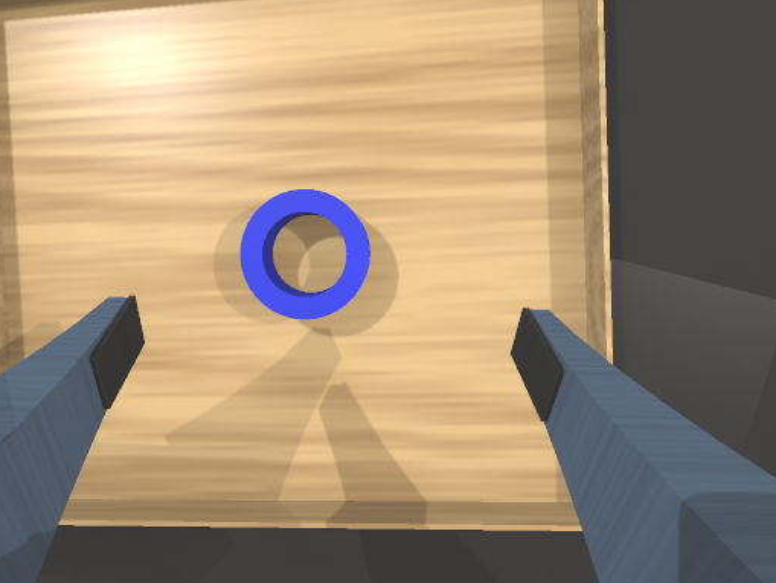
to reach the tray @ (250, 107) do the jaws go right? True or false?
false
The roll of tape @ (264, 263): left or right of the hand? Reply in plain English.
With the gripper as reference, the roll of tape @ (264, 263) sits to the left.
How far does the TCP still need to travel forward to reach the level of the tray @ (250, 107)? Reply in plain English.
For the fingertips to be even with the tray @ (250, 107), the arm must advance 4.1in.
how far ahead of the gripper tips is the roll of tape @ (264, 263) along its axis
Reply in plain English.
To be level with the roll of tape @ (264, 263), the gripper must still advance 2.3in.
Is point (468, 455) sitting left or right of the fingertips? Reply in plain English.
Measured against the claw, point (468, 455) lies right.
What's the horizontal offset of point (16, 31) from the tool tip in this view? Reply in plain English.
With respect to the gripper tips, the lateral displacement of point (16, 31) is 5.4in to the left.
